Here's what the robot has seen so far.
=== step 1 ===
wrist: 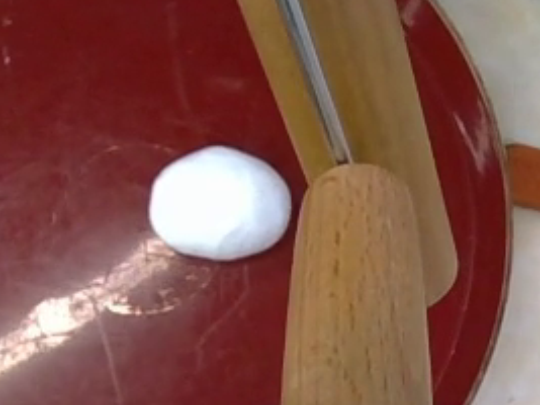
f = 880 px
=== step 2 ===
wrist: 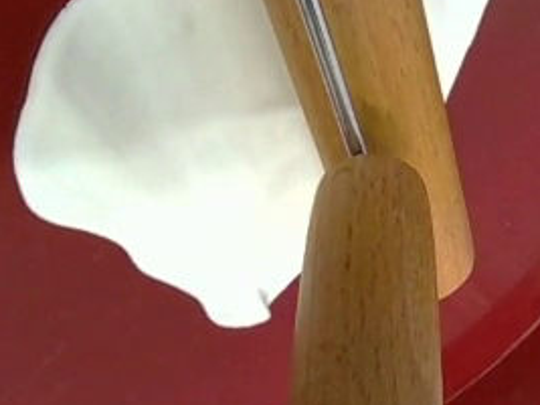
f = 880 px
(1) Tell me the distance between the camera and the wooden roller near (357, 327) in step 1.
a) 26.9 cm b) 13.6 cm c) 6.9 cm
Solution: b
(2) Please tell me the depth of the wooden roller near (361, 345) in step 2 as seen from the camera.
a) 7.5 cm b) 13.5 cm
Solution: b
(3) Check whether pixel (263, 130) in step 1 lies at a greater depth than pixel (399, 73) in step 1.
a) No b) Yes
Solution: b
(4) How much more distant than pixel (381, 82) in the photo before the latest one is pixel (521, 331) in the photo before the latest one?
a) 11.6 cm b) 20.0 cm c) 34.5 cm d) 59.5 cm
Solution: b
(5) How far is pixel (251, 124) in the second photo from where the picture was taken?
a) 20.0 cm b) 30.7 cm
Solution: a
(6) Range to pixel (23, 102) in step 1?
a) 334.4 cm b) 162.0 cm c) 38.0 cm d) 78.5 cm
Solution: c
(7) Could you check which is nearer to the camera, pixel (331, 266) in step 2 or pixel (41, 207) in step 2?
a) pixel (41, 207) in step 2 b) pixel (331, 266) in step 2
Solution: b
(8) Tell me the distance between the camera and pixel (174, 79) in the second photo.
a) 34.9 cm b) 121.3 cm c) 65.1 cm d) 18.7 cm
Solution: d
